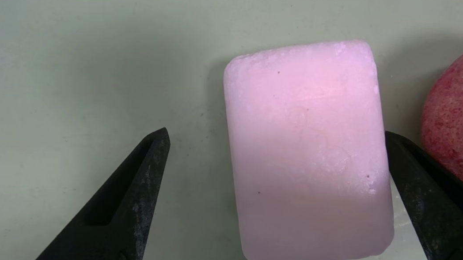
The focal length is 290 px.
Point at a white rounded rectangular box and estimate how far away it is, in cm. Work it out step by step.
Position in the image: (302, 97)
Edge pixels: (232, 163), (384, 146)
Apparent size = √((384 − 232)² + (163 − 146)²) = 153 px
True size ≈ 5.8 cm
Depth = focal length × true size ÷ apparent size = 290 × 5.8 ÷ 153 = 11.0 cm
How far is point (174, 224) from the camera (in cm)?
13.6
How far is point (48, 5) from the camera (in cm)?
13.9
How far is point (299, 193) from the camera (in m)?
0.106
